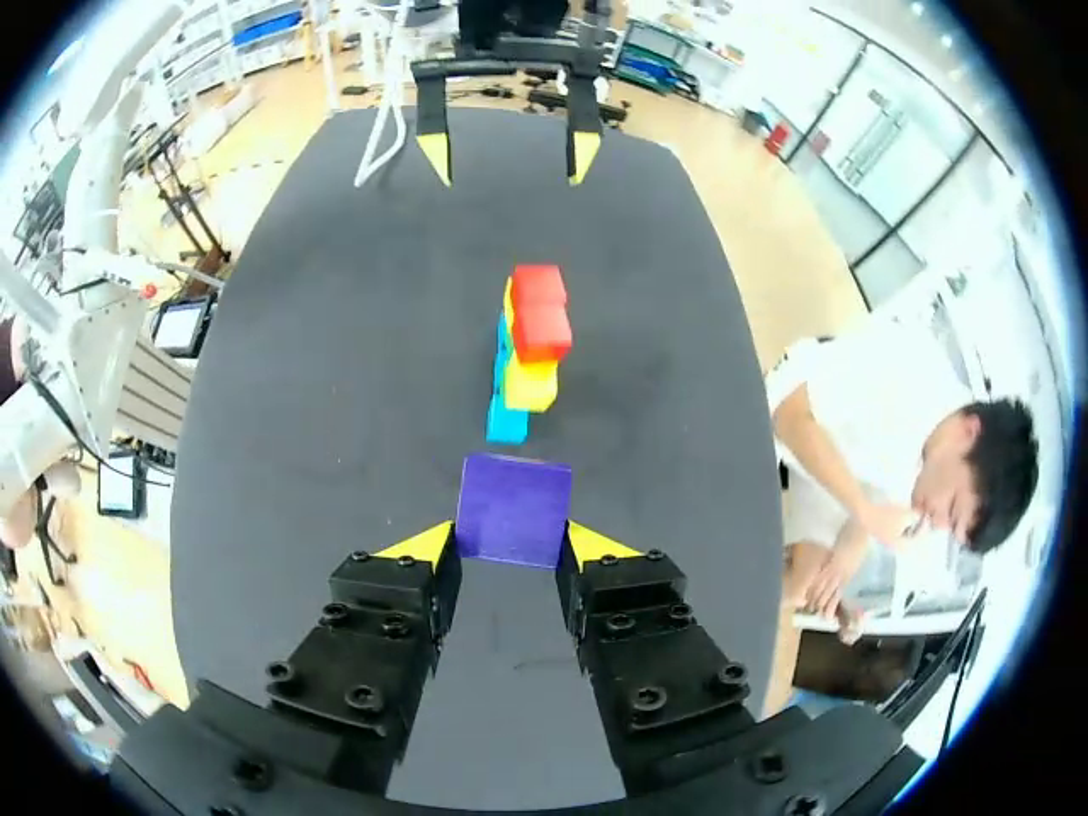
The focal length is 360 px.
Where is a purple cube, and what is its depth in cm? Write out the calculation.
Pixel: (514, 507)
Opposite edges: (459, 503), (567, 519)
Apparent size = √((567 - 459)² + (519 - 503)²) = 109 px
Physical size ≈ 2.8 cm
Depth = focal length × physical size / apparent size = 360 × 2.8 / 109 = 9.2 cm
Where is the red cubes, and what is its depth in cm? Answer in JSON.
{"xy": [541, 310], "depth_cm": 22.2}
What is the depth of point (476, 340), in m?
0.339
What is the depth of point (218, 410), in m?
0.267
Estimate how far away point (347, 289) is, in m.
0.335
